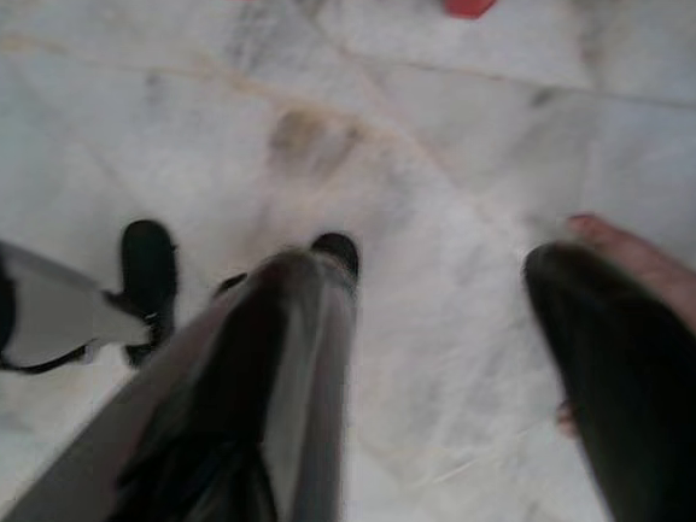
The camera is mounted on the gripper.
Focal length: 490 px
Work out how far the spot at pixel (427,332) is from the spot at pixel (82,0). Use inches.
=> 23.4
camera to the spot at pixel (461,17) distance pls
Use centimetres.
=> 57.3
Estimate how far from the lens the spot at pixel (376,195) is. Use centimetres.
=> 61.4
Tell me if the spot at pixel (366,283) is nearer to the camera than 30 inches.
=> Yes.
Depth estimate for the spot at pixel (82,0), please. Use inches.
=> 23.8
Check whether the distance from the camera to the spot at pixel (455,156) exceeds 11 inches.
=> Yes.
